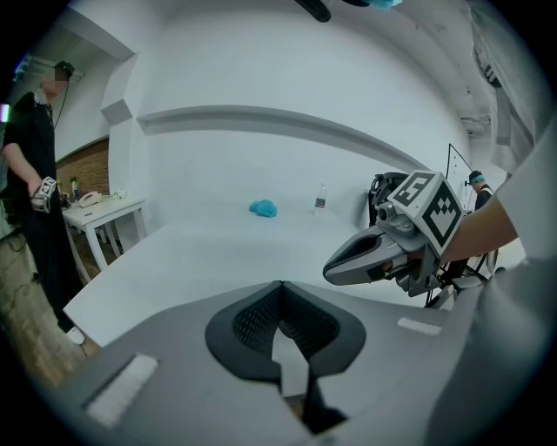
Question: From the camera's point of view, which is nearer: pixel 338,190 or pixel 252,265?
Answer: pixel 252,265

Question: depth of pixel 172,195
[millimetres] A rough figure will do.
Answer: approx. 1022 millimeters

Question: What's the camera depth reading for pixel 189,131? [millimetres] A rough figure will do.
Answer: approx. 864 millimeters

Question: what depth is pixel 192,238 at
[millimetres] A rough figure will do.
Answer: approx. 414 millimeters

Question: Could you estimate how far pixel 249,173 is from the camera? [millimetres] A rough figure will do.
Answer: approx. 1032 millimeters

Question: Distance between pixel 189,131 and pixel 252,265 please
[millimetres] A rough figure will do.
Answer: approx. 1250 millimeters

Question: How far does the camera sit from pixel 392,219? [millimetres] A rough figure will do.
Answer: approx. 142 millimeters

